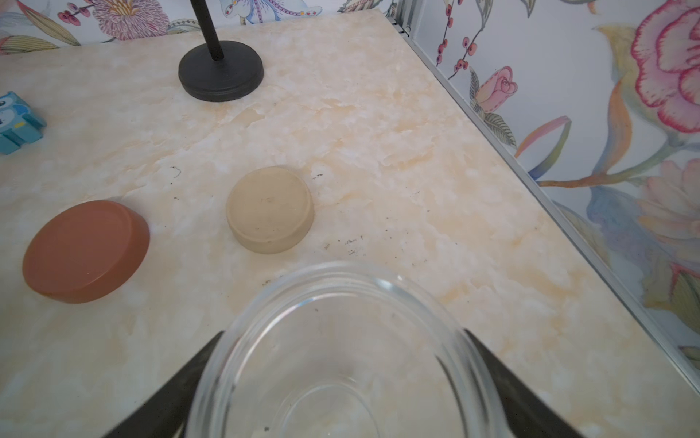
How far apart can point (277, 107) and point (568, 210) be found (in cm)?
41.7

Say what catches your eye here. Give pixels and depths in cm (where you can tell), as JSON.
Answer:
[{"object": "empty jar", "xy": [341, 341]}, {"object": "loose lids", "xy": [269, 209], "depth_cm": 23.6}]

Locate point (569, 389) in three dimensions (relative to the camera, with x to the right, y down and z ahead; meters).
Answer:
(0.184, 0.135, 0.197)

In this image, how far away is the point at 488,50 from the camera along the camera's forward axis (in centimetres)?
38.1

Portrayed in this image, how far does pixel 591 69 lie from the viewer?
10.88 inches

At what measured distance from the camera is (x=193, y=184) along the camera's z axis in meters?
0.263

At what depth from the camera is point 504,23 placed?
13.78 inches

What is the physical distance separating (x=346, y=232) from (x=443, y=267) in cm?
10.0

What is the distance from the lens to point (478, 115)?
1.391 feet

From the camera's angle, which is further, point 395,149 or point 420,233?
point 395,149

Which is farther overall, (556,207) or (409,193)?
(556,207)

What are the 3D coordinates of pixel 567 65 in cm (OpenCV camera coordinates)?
(27.4, -16.2, 29.6)

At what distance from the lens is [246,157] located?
285mm

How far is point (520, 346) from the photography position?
8.27 inches

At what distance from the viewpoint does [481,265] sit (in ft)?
0.796

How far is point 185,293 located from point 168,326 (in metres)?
0.026

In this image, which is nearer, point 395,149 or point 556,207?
point 395,149

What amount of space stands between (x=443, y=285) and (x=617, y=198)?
24.3 cm
